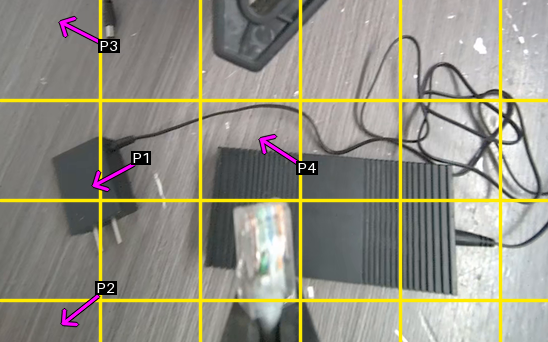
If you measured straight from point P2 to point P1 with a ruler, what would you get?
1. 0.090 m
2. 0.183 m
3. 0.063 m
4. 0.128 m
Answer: 1.
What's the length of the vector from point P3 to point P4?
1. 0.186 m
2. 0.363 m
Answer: 1.
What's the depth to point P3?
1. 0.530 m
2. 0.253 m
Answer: 2.
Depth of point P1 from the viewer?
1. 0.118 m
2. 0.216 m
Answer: 2.
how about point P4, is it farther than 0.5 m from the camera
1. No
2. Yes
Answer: 1.
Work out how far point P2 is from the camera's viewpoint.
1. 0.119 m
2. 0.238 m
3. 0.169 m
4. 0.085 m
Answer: 2.
